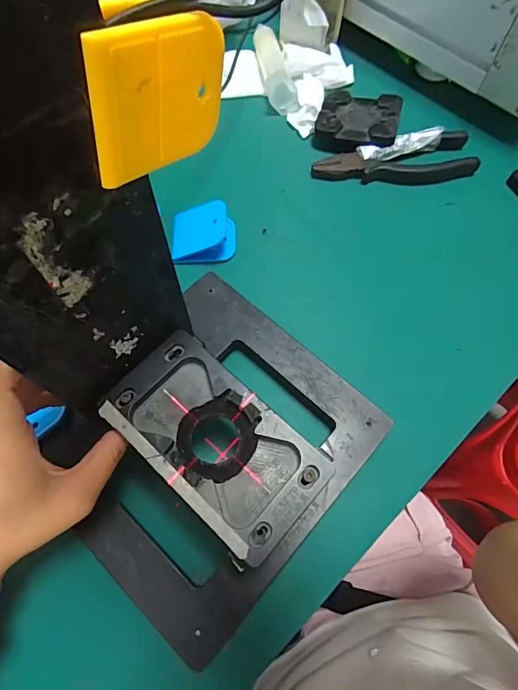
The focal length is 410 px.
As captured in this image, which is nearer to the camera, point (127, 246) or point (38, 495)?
point (127, 246)

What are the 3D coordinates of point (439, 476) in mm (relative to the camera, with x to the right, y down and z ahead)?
(362, 263, 824)

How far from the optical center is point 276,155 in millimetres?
416

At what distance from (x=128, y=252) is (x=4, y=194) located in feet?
0.211

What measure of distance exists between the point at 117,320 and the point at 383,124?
0.331 metres

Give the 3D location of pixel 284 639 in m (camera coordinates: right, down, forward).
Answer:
(0.017, 0.188, 0.263)

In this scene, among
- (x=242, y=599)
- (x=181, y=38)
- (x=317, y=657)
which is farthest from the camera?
(x=317, y=657)

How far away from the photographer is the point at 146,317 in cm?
23.6

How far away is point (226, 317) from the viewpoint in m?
0.326

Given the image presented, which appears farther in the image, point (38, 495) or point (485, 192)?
point (485, 192)

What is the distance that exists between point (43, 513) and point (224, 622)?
0.127m

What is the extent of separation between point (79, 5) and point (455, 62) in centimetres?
42.4

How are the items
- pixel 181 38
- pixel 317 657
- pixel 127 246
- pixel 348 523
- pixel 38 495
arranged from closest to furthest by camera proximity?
pixel 181 38 → pixel 127 246 → pixel 38 495 → pixel 348 523 → pixel 317 657

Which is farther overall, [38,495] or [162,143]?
[38,495]

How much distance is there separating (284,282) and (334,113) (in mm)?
188

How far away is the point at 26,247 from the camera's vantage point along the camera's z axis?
0.141 m

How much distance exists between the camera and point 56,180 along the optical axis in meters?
0.134

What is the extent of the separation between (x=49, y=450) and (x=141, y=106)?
237mm

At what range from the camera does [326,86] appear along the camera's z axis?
443mm

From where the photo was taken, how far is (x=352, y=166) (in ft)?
1.285

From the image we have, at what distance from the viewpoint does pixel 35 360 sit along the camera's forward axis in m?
0.185

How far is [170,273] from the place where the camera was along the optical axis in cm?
22.4

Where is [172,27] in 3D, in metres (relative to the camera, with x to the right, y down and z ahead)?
(-0.027, -0.098, 0.126)
